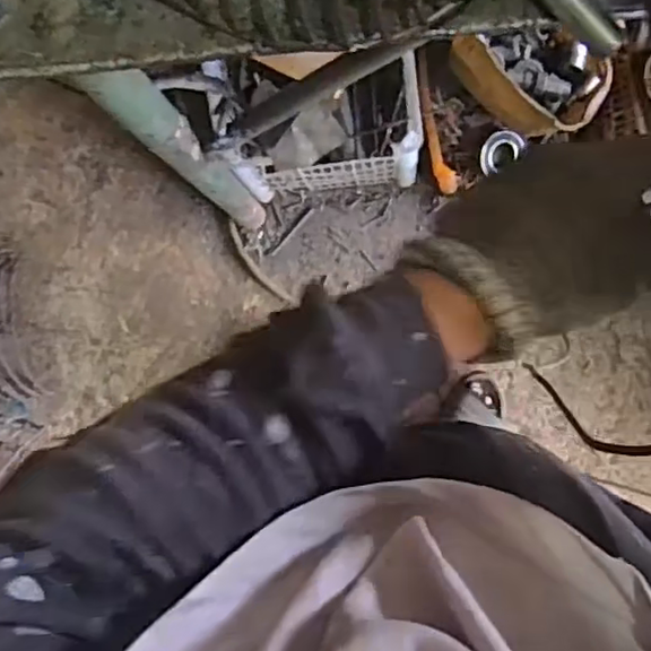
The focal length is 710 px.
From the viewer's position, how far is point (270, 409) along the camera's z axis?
0.296 meters

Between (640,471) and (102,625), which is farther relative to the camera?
(640,471)

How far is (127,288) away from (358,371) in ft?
3.704

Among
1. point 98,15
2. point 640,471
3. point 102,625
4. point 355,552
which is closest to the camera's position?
point 102,625

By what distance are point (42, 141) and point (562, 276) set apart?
4.139 feet

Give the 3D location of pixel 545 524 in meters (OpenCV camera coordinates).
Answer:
(0.090, 0.080, 0.285)

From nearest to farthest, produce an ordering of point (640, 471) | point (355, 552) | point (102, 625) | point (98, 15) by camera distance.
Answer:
point (102, 625) → point (355, 552) → point (98, 15) → point (640, 471)

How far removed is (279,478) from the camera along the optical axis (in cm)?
29.7

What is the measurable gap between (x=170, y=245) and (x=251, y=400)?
1087mm

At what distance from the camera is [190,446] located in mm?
284

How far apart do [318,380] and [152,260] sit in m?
1.112

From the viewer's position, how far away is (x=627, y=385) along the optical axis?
1.268 m

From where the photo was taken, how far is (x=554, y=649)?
0.255 m

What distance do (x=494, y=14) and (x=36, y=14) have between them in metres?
0.271

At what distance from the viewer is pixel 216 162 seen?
93.1cm

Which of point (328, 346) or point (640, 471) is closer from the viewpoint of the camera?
point (328, 346)

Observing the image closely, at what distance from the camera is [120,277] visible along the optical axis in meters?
1.360

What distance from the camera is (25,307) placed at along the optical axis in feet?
4.520

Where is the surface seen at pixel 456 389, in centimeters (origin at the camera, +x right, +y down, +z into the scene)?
(24.4, 11.3, 128.7)

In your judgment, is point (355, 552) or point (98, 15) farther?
point (98, 15)

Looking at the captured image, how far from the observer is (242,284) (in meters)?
1.333

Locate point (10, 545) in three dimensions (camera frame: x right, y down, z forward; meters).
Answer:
(-0.104, 0.073, 0.266)

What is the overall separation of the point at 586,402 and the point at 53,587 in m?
1.167
